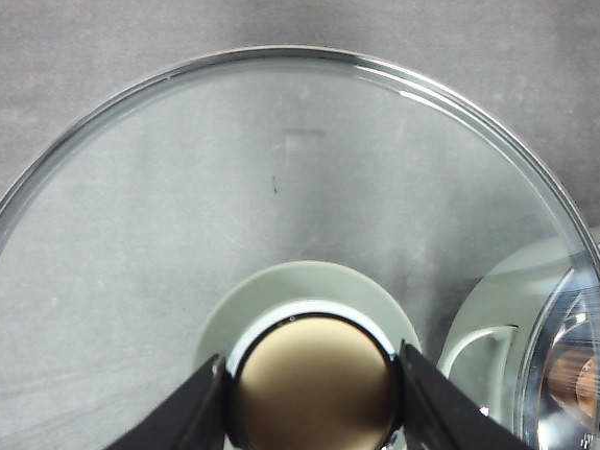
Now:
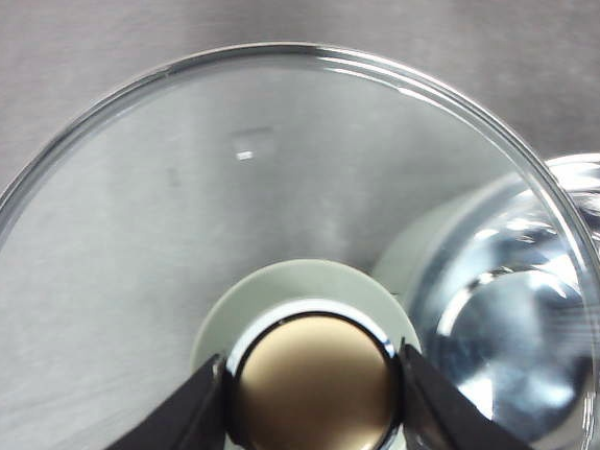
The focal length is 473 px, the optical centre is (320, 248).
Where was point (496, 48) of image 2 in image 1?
[596, 92]
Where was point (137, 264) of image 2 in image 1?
[227, 267]
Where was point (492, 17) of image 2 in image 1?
[594, 61]
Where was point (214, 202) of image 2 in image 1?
[306, 214]
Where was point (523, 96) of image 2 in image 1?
out of view
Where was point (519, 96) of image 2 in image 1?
out of view
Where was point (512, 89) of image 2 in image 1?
out of view
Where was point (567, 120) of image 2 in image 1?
out of view
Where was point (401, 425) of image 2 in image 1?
on the gripper
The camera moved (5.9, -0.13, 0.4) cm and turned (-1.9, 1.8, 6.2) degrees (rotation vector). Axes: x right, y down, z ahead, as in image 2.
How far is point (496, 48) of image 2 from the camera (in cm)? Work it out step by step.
Same point in image 1: (596, 92)
Lens distortion: small
With the camera's turn undone = (596, 92) rotated by (1.9, -1.8, -6.2) degrees = (561, 49)
Disparity in x = 561 − 496 = 65 px
Pixels from centre = 561 − 320 = 241 px
Depth = (focal length × move right − pixels from centre × move ahead) / disparity = (473 × 5.9 − 241 × 0.4) / 65 = (2790.7 − 96.4) / 65 = 2694.3 / 65 = 41.5 cm
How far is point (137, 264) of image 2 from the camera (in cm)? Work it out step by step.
Same point in image 1: (227, 267)
Lens distortion: small
With the camera's turn undone = (227, 267) rotated by (1.9, -1.8, -6.2) degrees = (213, 262)
Disparity in x = 213 − 137 = 76 px
Pixels from centre = 213 − 320 = -107 px
Depth = (focal length × move right − pixels from centre × move ahead) / disparity = (473 × 5.9 − (-107) × 0.4) / 76 = (2790.7 − (-42.8)) / 76 = 2833.5 / 76 = 37.3 cm
